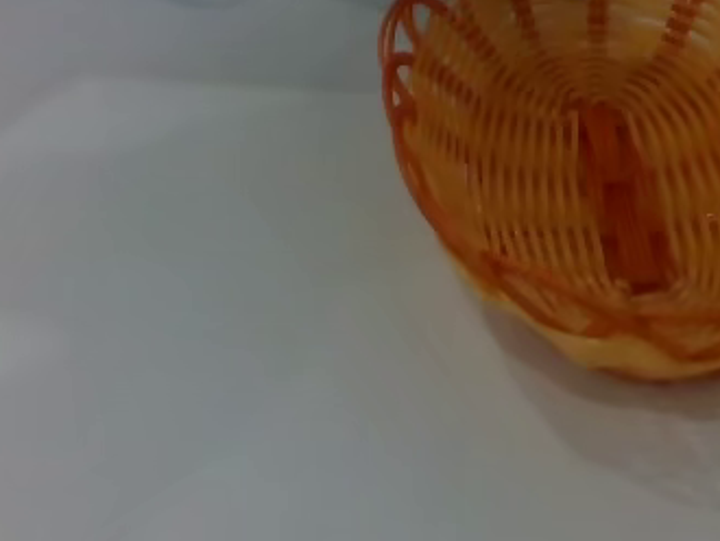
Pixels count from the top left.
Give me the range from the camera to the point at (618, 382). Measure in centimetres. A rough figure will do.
32 centimetres
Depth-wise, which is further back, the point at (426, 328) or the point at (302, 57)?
the point at (302, 57)
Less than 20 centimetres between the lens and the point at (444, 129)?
no
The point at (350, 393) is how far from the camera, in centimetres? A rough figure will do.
33 centimetres
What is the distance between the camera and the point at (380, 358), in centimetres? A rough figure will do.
34 centimetres
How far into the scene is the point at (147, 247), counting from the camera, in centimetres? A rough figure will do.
38 centimetres
